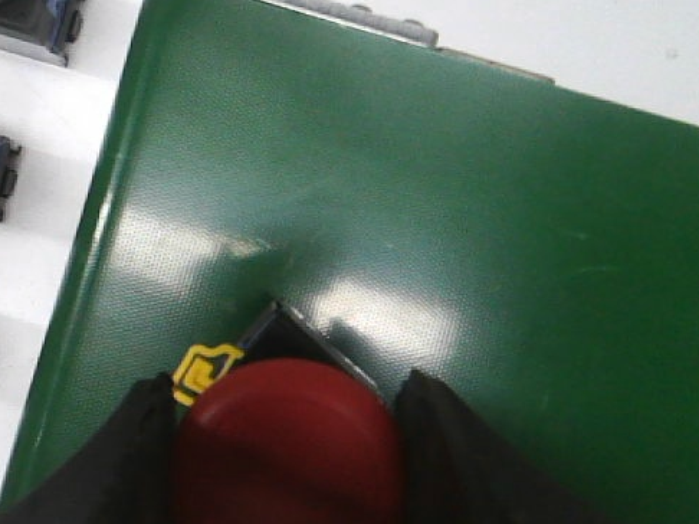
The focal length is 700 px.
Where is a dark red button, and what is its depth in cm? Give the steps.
Pixel: (288, 478)
Edges: (173, 482), (403, 482)
Apparent size = 403 - 173 = 230 px
Actual size: about 3.8 cm
Distance = focal length * actual size / apparent size = 700 * 3.8 / 230 = 11.6 cm
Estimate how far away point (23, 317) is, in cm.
25.3
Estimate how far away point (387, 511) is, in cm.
11.4
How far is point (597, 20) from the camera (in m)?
0.256
